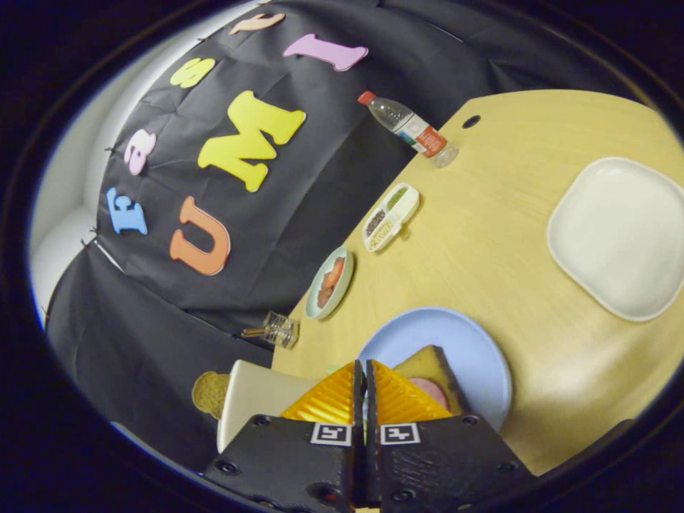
Measured from the camera, the light blue plate at x=479, y=355 is 15 cm away.
How much farther the surface at x=250, y=322 is than the white toaster at x=256, y=400 from the camera: 75 cm.
The z-distance from the camera to the surface at x=292, y=273 is 89 cm.
From the viewpoint of this photo, the surface at x=561, y=256 is 13 cm away.
From the lens, the surface at x=343, y=302 is about 50 cm away.
Measured in 3D, the distance from the light blue plate at x=479, y=355 to the white toaster at x=256, y=400 is 26 cm.
